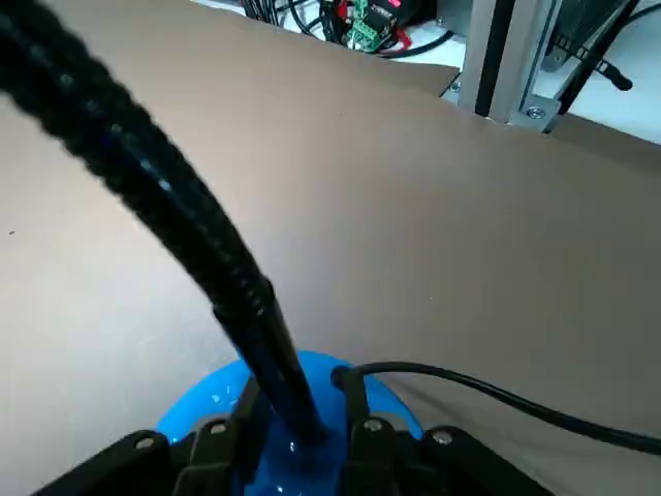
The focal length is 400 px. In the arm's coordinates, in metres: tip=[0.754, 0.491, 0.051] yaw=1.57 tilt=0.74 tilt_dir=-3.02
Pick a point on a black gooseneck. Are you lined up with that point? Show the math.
Black gooseneck: pixel (271, 346)
Spot straight below the gripper: (309, 389)
Offset right in the image ≈ 0.006 m, after correcting for the viewing angle (in raw pixels, the point is left of the landing spot)
Offset up in the image ≈ -0.014 m, after correcting for the viewing angle (in raw pixels, the point is above the landing spot)
Image right, in the arm's axes = (cos(yaw), sin(yaw)) = (cos(1.57), sin(1.57)) = (0.001, 1.000)
Image up, in the arm's axes = (-sin(yaw), cos(yaw)) = (-1.000, 0.001)
Move = offset right × image right + offset up × image up = 0.006 × (0.001, 1.000) + (-0.014) × (-1.000, 0.001) = (0.014, 0.006) m
New position = tip + move = (0.754, 0.491) + (0.014, 0.006) = (0.768, 0.497) m
Length of the move = √(0.014² + 0.006²) = 0.015 m
Lined up (within 0.02 m)? 0.015 < 0.02, so yes
